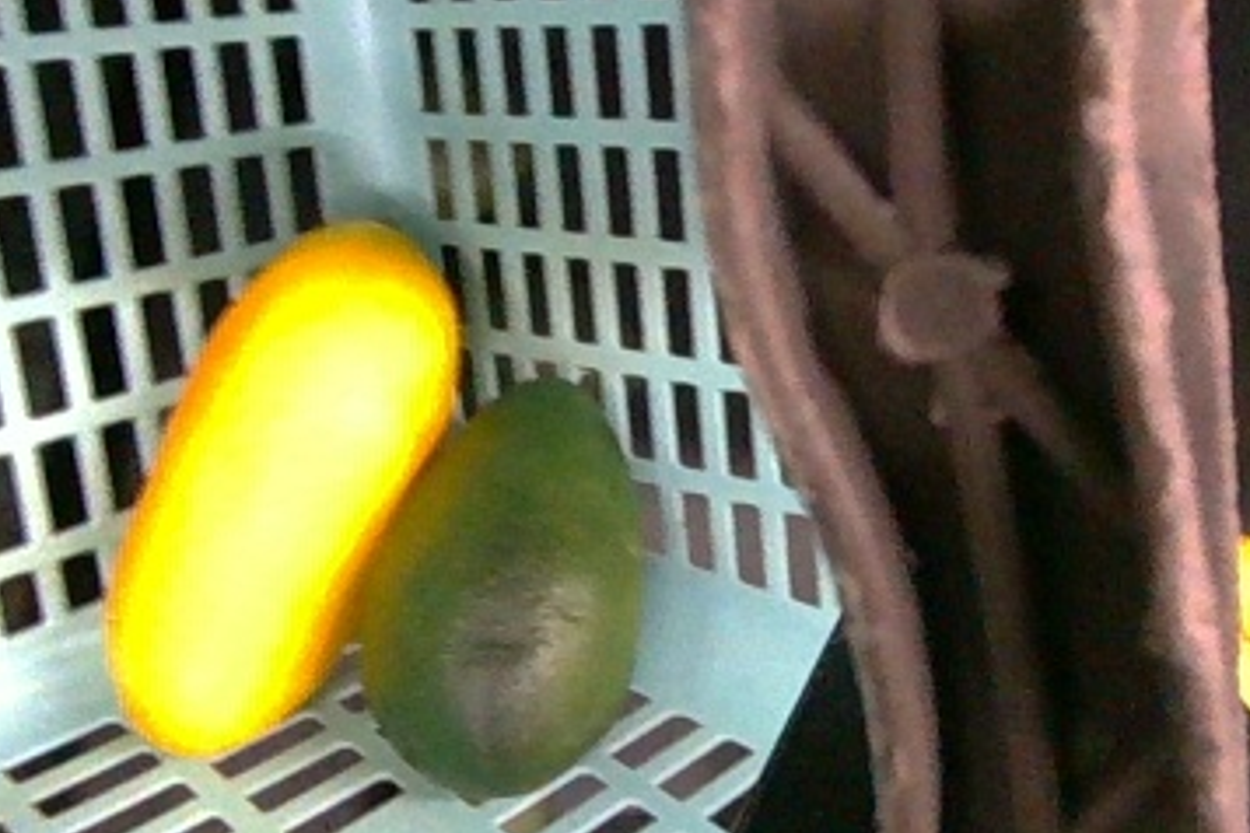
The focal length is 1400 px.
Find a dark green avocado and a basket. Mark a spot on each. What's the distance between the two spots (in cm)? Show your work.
Dark green avocado: at (509, 586), depth ≈ 28.1 cm
Basket: at (29, 43), depth ≈ 28.1 cm
Gap across the image ≈ 14.7 cm
Depth gap = 28.1 − 28.1 = 0.0 cm
Total distance = √(gap across the image² + depth gap²) = √(14.7² + 0.0²) = 14.7 cm
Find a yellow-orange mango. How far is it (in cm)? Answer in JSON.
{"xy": [288, 481], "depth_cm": 27.7}
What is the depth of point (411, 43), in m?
0.324
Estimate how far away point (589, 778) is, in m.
0.294
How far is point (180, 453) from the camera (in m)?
0.280
